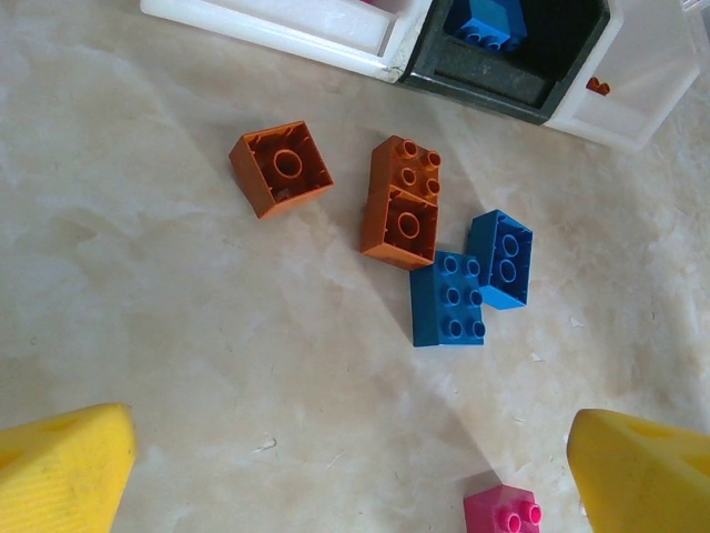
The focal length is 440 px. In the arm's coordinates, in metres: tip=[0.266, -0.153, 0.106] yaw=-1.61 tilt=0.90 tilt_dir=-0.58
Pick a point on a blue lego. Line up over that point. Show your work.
Blue lego: pixel (447, 299)
Going straight down, the gripper lands at: (220, 414)
Gap right in the image ~ 0.098 m
Gap up in the image ~ 0.053 m
Image right, in the arm's axes = (cos(yaw), sin(yaw)) = (cos(-1.61), sin(-1.61)) = (-0.039, -0.999)
Image up, in the arm's axes = (-sin(yaw), cos(yaw)) = (0.999, -0.039)
Move = gap right * image right + gap up * image up = 0.098 * (-0.039, -0.999) + 0.053 * (0.999, -0.039) = (0.049, -0.100) m
Goal = tip + move = (0.266, -0.153) + (0.049, -0.100) = (0.315, -0.253) m
Distance to move = sqrt(0.049**2 + (-0.100)**2) = 0.111 m
Already lined up (within 0.02 m)? 0.111 >= 0.02, so no
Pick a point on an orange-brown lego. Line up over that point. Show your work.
Orange-brown lego: pixel (282, 174)
Going straight down, the gripper lands at: (220, 414)
Gap right in the image ~ 0.010 m
Gap up in the image ~ 0.095 m
Image right, in the arm's axes = (cos(yaw), sin(yaw)) = (cos(-1.61), sin(-1.61)) = (-0.039, -0.999)
Image up, in the arm's axes = (-sin(yaw), cos(yaw)) = (0.999, -0.039)
Move = gap right * image right + gap up * image up = 0.010 * (-0.039, -0.999) + 0.095 * (0.999, -0.039) = (0.095, -0.014) m
Goal = tip + move = (0.266, -0.153) + (0.095, -0.014) = (0.361, -0.167) m
Distance to move = sqrt(0.095**2 + (-0.014)**2) = 0.096 m
Already lined up (within 0.02 m)? 0.096 >= 0.02, so no
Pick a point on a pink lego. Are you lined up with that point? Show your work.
Pink lego: pixel (501, 510)
Going straight down, the gripper lands at: (220, 414)
Gap right in the image ~ 0.134 m
Gap up in the image ~ -0.046 m
Image right, in the arm's axes = (cos(yaw), sin(yaw)) = (cos(-1.61), sin(-1.61)) = (-0.039, -0.999)
Image up, in the arm's axes = (-sin(yaw), cos(yaw)) = (0.999, -0.039)
Move = gap right * image right + gap up * image up = 0.134 * (-0.039, -0.999) + (-0.046) * (0.999, -0.039) = (-0.051, -0.132) m
Goal = tip + move = (0.266, -0.153) + (-0.051, -0.132) = (0.215, -0.285) m
Distance to move = sqrt((-0.051)**2 + (-0.132)**2) = 0.142 m
Lined up (within 0.02 m)? 0.142 >= 0.02, so no
